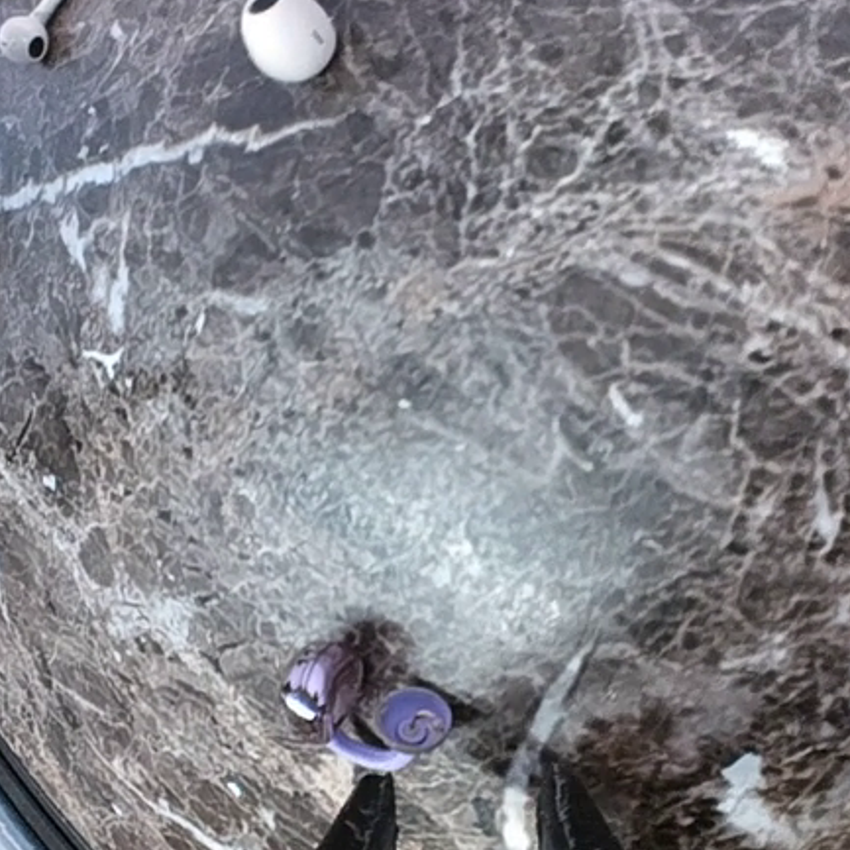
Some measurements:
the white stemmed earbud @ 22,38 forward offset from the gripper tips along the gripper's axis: 0.118 m
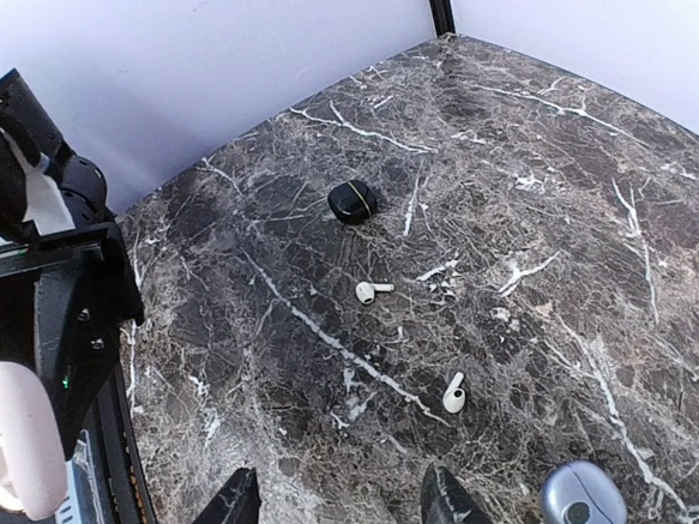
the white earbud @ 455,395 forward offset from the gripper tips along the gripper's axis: 0.151 m
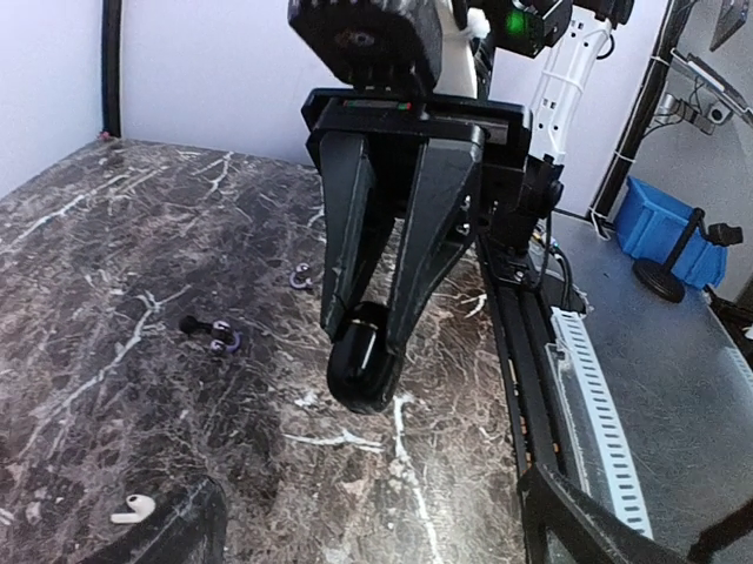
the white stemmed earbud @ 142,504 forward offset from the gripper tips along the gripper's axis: 0.060 m
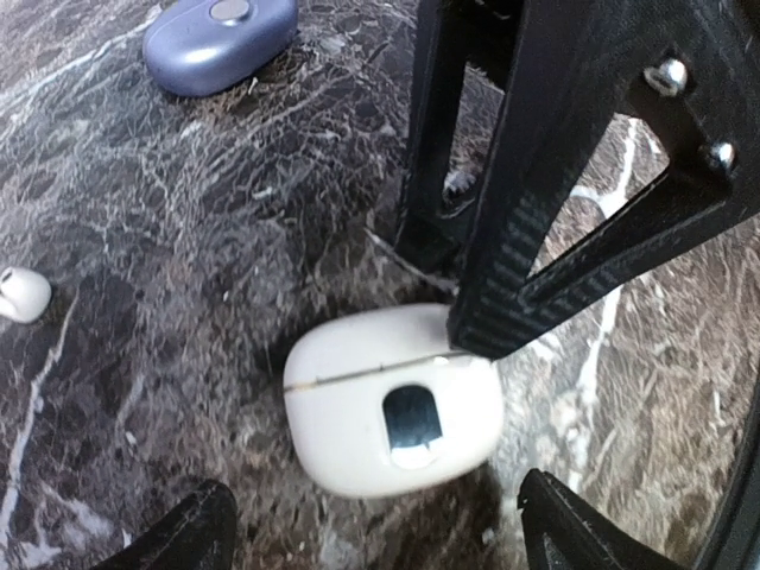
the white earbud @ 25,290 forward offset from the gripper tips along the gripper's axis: 0.022 m
